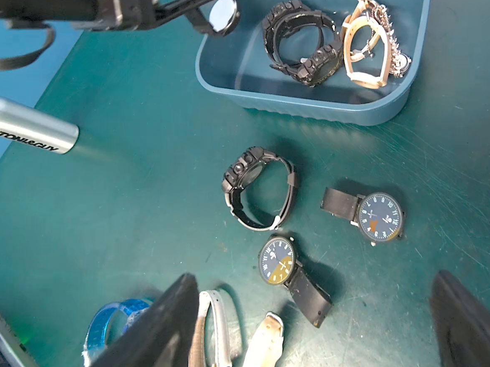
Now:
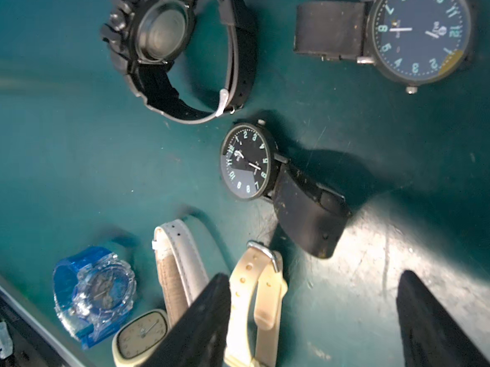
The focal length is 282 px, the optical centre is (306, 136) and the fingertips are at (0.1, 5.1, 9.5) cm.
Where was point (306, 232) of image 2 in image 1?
[310, 309]
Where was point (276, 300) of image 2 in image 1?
[273, 361]
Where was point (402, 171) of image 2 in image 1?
[363, 287]
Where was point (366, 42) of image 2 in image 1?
[356, 216]
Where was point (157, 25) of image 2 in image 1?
[251, 172]
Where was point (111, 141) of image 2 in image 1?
[175, 222]
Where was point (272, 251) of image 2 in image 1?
[282, 321]
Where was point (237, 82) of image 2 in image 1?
[286, 214]
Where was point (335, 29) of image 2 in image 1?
[343, 205]
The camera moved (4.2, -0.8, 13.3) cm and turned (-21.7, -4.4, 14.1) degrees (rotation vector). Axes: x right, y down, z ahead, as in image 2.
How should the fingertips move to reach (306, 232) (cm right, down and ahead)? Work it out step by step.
Same point in image 1: (310, 309)
Lens distortion: small, but non-square pixels can throw off triangulation
Depth ≈ 12.2 cm
Right of the camera ≈ 0.0 cm
Down from the camera ≈ 3.9 cm
From the fingertips = (right, down, depth) - fingertips = (0.0, 3.9, 12.2) - (0.1, 5.1, 9.5) = (-0.1, -1.2, 2.7) cm
If I closed now, would that point be between the fingertips? no
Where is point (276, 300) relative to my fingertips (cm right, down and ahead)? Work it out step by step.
Same point in image 1: (273, 361)
Lens distortion: small, but non-square pixels can throw off triangulation
Depth ≈ 15.4 cm
Right of the camera ≈ -1.6 cm
Down from the camera ≈ 8.4 cm
From the fingertips = (right, down, depth) - fingertips = (-1.6, 8.4, 15.4) - (0.1, 5.1, 9.5) = (-1.7, 3.3, 5.9) cm
If I closed now, would that point be between the fingertips? no
